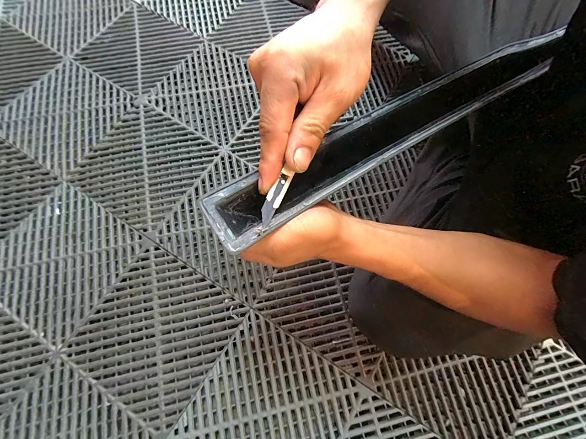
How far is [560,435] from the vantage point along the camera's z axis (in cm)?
37.6

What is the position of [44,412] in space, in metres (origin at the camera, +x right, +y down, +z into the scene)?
(-0.335, 0.261, 0.372)

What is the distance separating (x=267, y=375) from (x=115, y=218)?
0.350m

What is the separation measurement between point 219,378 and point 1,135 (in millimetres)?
578

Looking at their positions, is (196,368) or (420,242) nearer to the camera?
(420,242)

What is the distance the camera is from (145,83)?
0.546 meters

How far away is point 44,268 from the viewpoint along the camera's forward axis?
433mm

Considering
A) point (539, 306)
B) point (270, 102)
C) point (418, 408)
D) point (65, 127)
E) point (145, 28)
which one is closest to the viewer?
point (270, 102)

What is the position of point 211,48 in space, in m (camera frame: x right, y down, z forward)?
(-0.172, -0.362, 0.582)

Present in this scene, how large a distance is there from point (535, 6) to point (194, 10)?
63.1 cm

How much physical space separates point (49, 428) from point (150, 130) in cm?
47.0

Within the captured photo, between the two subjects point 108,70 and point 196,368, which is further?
point 108,70

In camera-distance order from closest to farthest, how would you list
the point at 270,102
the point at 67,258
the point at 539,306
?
1. the point at 270,102
2. the point at 539,306
3. the point at 67,258

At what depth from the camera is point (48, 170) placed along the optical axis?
0.485 meters

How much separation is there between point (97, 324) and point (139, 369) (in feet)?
0.311

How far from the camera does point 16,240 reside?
449 millimetres

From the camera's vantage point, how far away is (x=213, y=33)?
0.602m

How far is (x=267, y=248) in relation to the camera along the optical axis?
198mm

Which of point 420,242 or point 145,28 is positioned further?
point 145,28

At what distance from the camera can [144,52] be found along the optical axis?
1.891ft

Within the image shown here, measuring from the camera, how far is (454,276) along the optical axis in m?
0.238

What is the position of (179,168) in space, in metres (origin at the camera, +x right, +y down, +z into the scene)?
(-0.203, -0.091, 0.492)

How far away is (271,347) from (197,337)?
0.110 meters
